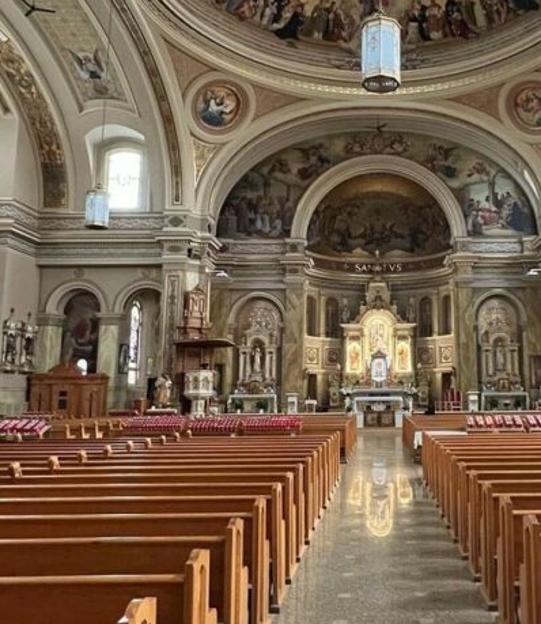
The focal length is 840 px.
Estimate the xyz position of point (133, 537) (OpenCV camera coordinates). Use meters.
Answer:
(-0.49, 0.82, 3.41)

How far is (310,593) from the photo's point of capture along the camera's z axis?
18.0 feet

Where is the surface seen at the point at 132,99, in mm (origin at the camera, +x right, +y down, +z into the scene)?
(-3510, -5464, 21580)

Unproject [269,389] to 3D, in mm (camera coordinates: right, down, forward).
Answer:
(61, 2241, 26198)

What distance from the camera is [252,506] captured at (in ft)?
14.6

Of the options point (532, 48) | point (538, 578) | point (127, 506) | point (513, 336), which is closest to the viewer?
point (538, 578)

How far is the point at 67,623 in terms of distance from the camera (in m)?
2.62

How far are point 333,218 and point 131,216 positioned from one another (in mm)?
8505

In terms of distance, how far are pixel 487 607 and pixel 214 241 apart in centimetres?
1934

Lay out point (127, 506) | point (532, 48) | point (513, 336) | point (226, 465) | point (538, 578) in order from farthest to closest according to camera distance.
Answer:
point (513, 336) → point (532, 48) → point (226, 465) → point (127, 506) → point (538, 578)

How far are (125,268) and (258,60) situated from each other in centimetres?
660

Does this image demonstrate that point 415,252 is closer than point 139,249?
No

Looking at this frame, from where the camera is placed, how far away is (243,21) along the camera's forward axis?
21447 millimetres

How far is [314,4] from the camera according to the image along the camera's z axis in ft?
71.1

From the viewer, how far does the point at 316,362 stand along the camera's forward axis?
27929mm

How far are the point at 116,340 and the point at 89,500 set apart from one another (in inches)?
749

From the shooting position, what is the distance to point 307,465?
7.24 meters

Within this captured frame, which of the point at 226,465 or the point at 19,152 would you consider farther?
the point at 19,152

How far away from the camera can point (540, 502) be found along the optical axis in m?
4.34

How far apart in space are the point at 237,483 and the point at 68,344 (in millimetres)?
18979

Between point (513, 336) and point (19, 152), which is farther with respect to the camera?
point (513, 336)

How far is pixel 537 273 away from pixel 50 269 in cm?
1363

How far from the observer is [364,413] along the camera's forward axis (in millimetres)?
27938
